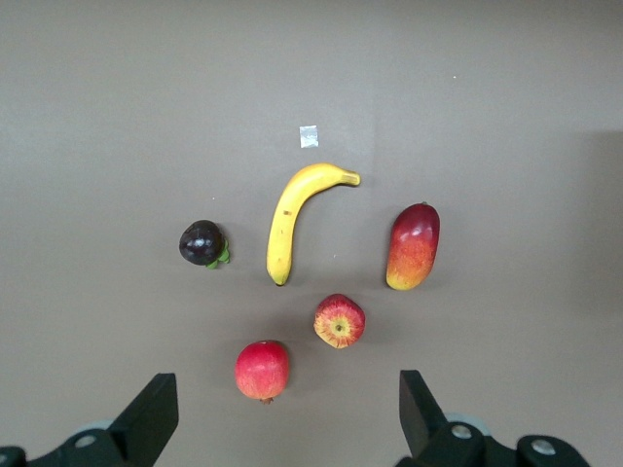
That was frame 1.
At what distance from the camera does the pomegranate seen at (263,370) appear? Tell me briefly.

It's 50.5 centimeters away.

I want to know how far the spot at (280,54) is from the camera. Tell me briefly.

Roughly 51.8 centimeters.

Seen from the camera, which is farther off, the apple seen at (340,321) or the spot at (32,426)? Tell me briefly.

the spot at (32,426)

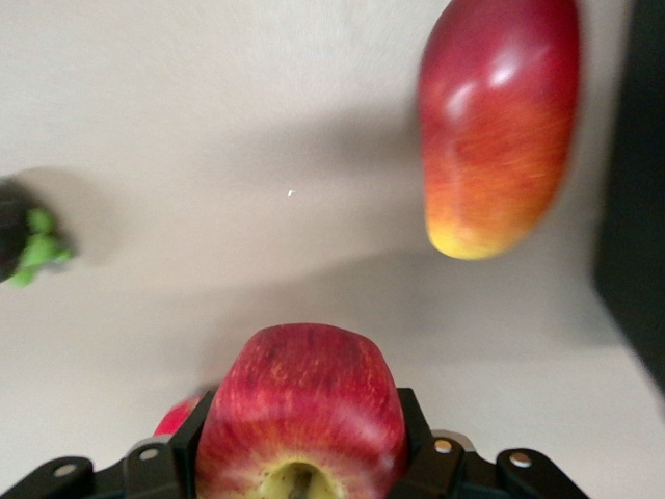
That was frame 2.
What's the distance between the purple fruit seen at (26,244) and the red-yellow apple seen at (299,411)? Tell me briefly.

The distance is about 21.5 centimeters.

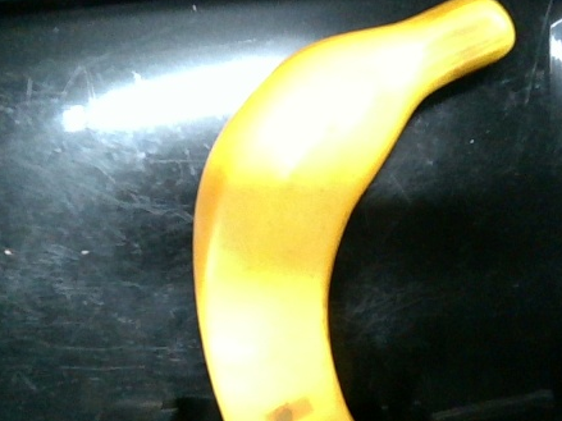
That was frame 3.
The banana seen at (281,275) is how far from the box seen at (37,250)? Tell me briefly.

It comes to 8.3 centimeters.

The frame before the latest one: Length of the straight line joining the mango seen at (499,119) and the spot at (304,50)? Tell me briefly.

That's roughly 10.2 centimeters.

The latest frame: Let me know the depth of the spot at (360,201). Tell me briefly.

It's roughly 14.8 centimeters from the lens.

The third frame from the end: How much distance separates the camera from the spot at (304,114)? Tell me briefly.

Maybe 52.6 centimeters.

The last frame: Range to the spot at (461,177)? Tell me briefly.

It's roughly 14.6 centimeters from the lens.

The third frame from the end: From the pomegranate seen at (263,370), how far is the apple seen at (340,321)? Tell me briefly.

About 12.3 centimeters apart.

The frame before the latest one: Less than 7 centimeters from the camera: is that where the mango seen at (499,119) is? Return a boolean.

False

